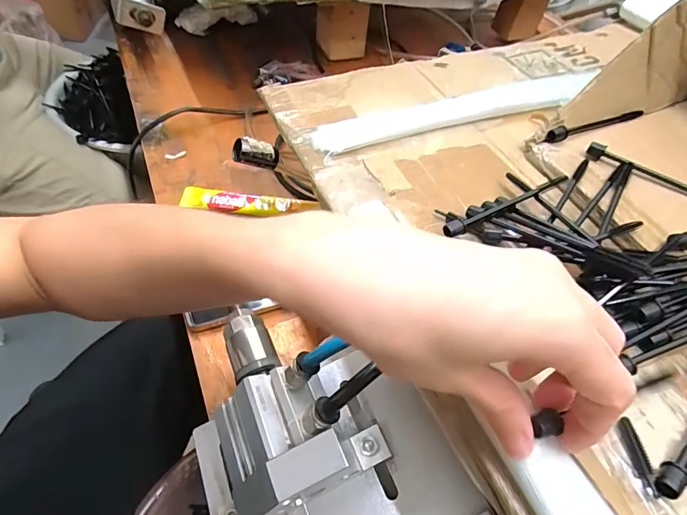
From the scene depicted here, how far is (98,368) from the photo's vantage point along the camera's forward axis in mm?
435

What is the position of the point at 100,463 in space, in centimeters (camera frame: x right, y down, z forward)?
(-25.8, 21.8, 43.6)

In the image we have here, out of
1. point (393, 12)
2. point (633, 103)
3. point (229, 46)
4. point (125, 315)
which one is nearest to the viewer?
point (125, 315)

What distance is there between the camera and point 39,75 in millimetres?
953

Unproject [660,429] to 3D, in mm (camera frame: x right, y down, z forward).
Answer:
(151, 82, 195)

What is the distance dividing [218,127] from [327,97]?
0.229 metres

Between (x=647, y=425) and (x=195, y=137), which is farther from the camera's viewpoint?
(x=195, y=137)

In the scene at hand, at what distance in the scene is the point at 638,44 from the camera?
0.329m

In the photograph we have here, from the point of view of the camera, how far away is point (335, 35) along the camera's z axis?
25.23 inches

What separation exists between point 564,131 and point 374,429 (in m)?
0.263

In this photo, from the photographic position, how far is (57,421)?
0.416 metres

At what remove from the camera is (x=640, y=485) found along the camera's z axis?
178 millimetres

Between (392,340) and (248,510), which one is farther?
(248,510)

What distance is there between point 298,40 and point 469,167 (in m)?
0.461

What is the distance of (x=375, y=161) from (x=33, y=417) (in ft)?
1.345

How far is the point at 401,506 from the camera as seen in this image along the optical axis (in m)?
0.244

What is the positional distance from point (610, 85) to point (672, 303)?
20.0 cm

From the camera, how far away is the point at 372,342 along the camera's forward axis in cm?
12.8

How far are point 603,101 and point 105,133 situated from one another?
0.792 meters

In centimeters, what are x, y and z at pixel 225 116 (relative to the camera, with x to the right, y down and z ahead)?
(-15.5, -18.4, 53.7)

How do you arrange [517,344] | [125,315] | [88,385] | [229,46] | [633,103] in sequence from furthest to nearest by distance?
[229,46]
[88,385]
[633,103]
[125,315]
[517,344]

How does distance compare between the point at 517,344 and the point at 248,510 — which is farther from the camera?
the point at 248,510

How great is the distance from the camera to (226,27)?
2.263ft
